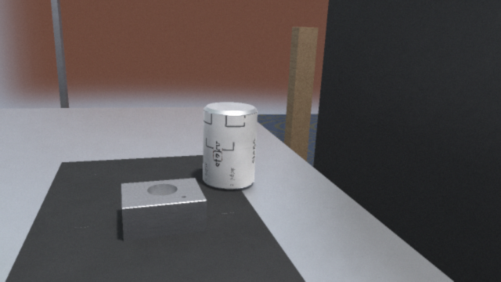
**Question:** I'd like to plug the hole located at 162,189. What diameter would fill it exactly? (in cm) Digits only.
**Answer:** 3

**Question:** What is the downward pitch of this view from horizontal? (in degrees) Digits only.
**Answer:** 16

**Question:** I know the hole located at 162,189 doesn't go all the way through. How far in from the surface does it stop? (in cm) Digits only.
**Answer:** 1

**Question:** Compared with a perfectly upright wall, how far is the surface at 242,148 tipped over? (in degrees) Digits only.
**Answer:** 0

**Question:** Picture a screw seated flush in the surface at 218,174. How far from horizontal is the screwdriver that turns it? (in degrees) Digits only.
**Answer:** 0

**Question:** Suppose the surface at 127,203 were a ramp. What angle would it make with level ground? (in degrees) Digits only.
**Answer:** 0

